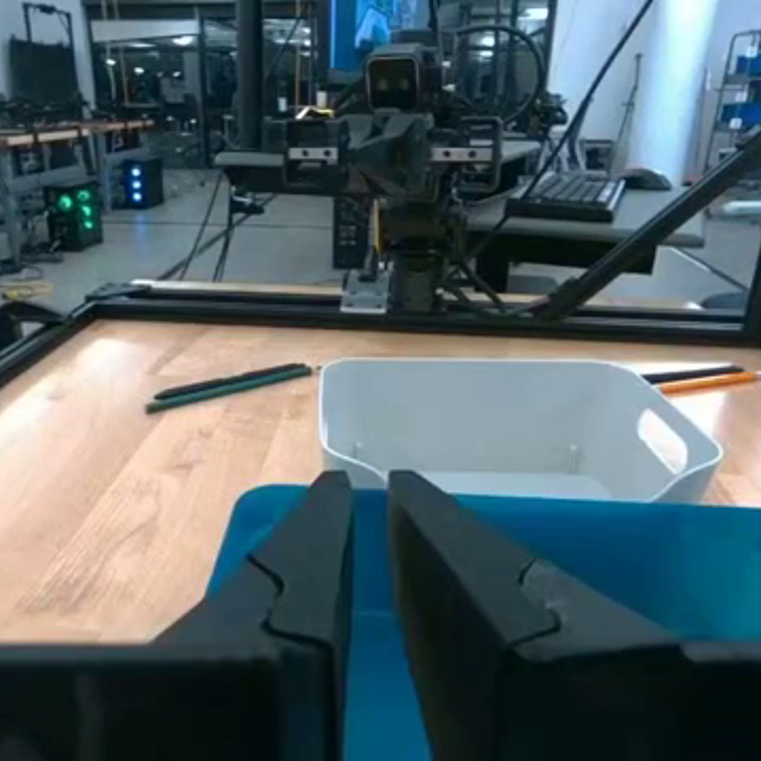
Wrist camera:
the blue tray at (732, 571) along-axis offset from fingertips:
17.1 centimeters
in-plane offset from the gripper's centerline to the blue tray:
18.5 centimeters to the right, 13.3 centimeters down
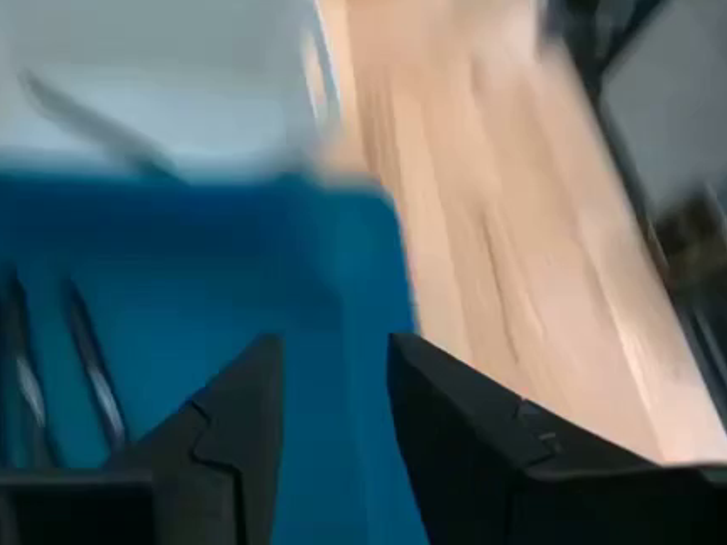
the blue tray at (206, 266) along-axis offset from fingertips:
17.1 centimeters
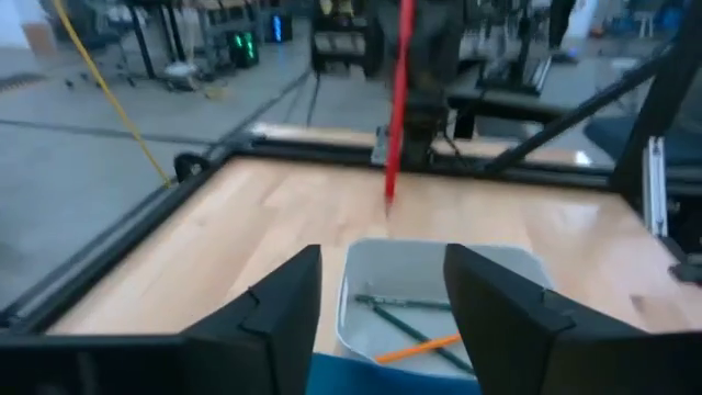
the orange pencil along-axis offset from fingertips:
19.1 centimeters
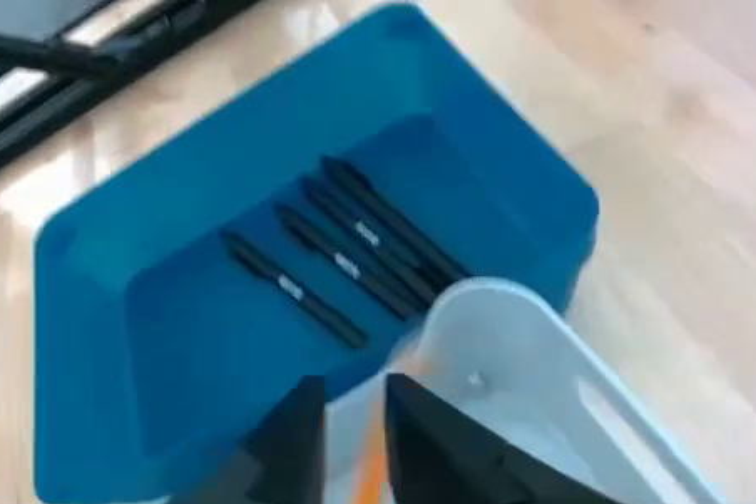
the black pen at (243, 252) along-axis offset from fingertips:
22.2 centimeters
